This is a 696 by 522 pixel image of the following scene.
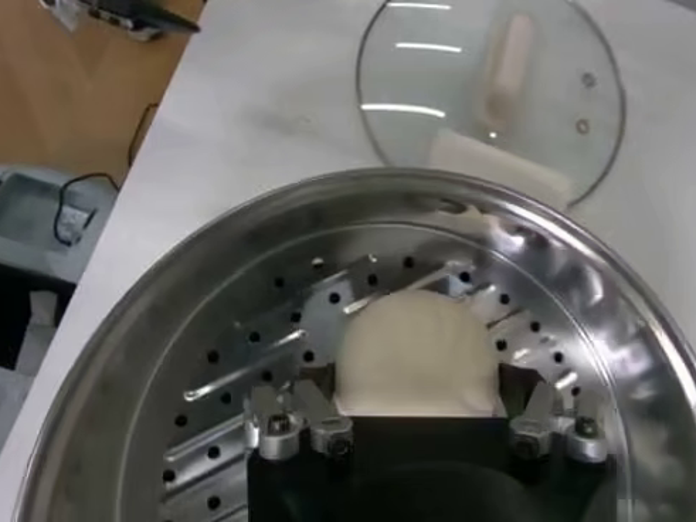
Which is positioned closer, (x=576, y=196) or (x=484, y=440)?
(x=484, y=440)

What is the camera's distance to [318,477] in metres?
0.137

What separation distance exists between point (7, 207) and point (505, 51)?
39.97 inches

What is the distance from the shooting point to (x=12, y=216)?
39.31 inches

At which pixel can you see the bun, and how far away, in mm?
(411, 352), 221 mm

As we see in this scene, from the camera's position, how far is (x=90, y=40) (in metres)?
1.288

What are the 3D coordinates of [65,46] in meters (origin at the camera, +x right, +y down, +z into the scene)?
(-0.727, -0.557, 1.279)

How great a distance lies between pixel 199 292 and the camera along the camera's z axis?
0.823 feet

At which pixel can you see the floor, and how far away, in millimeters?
[64,92], 1250 millimeters

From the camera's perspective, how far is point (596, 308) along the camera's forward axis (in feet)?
0.762

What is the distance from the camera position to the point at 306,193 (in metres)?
0.209

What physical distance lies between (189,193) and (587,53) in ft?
1.425

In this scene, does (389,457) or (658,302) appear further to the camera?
(658,302)

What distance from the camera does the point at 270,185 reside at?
0.441m

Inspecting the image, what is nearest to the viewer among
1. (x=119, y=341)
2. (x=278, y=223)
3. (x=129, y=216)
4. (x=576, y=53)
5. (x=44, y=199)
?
(x=119, y=341)

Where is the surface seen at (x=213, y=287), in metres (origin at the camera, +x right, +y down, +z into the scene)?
(-0.072, 0.014, 0.259)

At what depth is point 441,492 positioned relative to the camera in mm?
125

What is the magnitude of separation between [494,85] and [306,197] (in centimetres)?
29.1

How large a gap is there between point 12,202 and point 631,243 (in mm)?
1114
